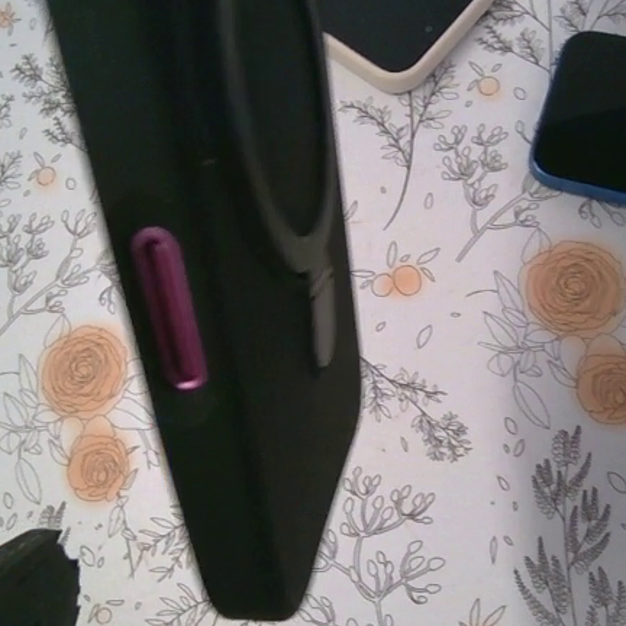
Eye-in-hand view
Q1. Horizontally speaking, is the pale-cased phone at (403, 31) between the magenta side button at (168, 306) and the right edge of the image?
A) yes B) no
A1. A

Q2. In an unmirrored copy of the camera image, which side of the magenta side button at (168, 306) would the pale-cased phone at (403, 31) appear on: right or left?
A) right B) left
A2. A

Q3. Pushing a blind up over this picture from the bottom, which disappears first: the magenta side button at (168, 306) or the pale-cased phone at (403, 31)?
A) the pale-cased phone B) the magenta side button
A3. B

